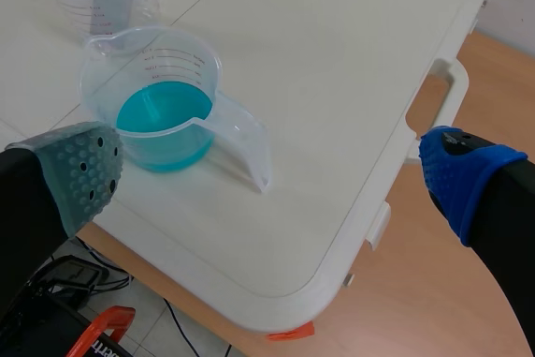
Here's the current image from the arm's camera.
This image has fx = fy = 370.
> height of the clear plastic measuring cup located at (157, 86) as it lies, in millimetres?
It's 87 mm tall.
